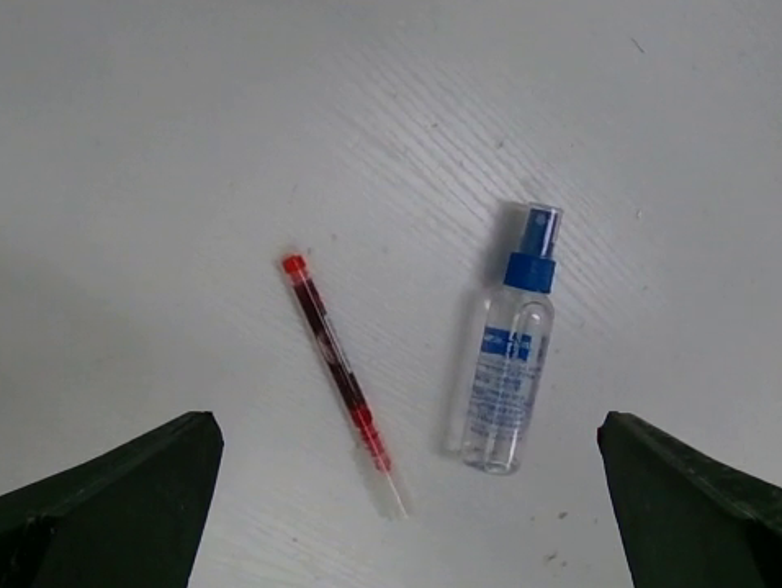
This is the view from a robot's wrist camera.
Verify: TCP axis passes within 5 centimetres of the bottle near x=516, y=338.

No.

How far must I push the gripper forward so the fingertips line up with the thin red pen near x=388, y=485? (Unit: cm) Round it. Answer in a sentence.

The forward offset of the thin red pen near x=388, y=485 from the gripper's fingertips along the approach axis is 7 centimetres.

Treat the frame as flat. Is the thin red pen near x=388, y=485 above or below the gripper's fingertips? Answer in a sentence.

The thin red pen near x=388, y=485 appears below the gripper's fingertips in the frame.

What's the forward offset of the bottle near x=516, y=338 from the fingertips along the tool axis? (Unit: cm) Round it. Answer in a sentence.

The forward distance from the fingertips along the gripper's axis to the bottle near x=516, y=338 is 11 centimetres.

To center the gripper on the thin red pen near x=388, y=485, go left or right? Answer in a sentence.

In the photo, the thin red pen near x=388, y=485 is found to the left of the gripper.

